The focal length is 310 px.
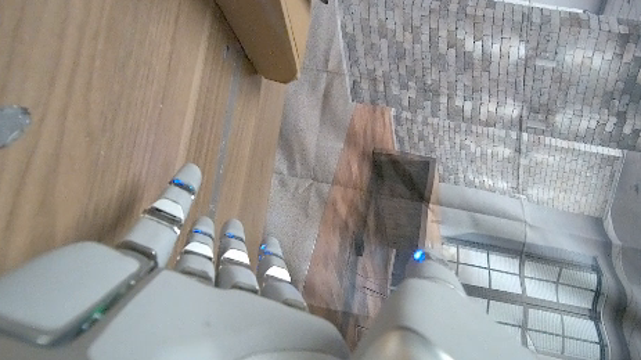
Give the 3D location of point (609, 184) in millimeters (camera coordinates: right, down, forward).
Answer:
(553, 12, 620)

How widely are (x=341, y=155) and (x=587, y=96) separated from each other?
20.15 inches

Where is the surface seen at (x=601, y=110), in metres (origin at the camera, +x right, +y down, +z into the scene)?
(0.561, -0.125, 0.662)

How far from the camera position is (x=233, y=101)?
0.346 metres

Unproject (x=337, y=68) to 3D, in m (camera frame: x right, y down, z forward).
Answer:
(0.033, -0.214, 0.680)

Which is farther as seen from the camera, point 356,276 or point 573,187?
point 573,187

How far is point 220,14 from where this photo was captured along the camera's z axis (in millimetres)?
294

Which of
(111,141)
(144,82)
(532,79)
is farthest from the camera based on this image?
(532,79)

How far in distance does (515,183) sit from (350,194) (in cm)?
31.9

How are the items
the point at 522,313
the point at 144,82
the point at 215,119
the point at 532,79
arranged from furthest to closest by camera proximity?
1. the point at 532,79
2. the point at 522,313
3. the point at 215,119
4. the point at 144,82

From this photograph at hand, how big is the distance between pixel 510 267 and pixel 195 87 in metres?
0.600

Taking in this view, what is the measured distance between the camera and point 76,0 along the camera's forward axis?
140 mm

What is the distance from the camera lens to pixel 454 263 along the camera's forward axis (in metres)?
0.574

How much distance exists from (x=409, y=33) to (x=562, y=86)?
12.87 inches

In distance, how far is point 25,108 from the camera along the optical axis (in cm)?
12.0

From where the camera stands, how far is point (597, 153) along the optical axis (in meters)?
0.637

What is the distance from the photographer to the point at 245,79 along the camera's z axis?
1.242 ft

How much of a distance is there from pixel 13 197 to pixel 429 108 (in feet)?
2.155

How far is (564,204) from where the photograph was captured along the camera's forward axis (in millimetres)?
610

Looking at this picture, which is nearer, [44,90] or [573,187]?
[44,90]

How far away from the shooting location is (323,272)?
556 mm

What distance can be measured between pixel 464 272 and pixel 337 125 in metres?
0.359

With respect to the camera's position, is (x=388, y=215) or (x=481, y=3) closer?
(x=388, y=215)
